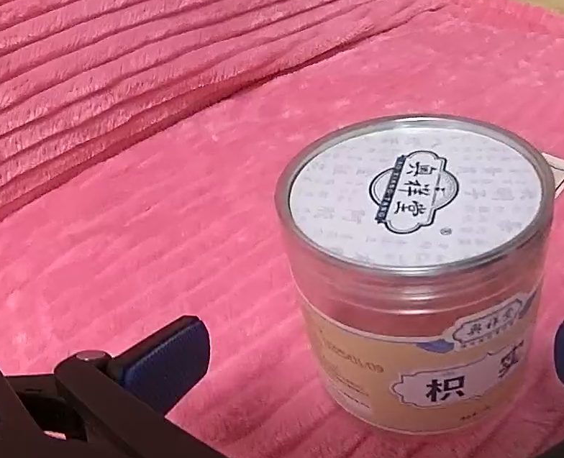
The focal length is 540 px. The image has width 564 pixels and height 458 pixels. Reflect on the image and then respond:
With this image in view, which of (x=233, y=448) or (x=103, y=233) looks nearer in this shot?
(x=233, y=448)

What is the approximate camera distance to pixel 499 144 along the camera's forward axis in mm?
170

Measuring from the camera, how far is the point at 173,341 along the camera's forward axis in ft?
0.419

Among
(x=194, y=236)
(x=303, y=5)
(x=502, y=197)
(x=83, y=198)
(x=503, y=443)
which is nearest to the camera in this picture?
(x=502, y=197)

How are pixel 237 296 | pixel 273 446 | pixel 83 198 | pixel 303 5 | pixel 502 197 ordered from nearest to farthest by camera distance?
pixel 502 197 → pixel 273 446 → pixel 237 296 → pixel 83 198 → pixel 303 5

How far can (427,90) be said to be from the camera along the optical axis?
41.8 centimetres

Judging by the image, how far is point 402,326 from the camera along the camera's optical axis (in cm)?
14.9

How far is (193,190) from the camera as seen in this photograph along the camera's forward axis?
366 mm

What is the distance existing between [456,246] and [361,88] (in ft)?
1.080

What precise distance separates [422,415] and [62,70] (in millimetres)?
348

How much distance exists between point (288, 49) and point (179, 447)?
0.466 metres

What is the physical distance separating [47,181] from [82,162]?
33 millimetres

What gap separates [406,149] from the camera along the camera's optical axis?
180 millimetres

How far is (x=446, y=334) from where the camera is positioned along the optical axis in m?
0.148

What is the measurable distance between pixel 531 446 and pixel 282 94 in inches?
14.35

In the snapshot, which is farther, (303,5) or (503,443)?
(303,5)

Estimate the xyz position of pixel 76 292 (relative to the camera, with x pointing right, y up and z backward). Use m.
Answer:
(-0.124, -0.038, -0.305)

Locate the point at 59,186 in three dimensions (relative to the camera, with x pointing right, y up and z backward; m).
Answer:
(-0.181, 0.031, -0.408)

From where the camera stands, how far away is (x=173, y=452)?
0.072 meters

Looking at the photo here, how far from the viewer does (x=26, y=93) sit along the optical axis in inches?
14.27

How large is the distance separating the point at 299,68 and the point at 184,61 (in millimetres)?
124

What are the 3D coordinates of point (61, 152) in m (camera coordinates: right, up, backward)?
(-0.177, 0.057, -0.400)

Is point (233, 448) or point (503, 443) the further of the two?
point (233, 448)
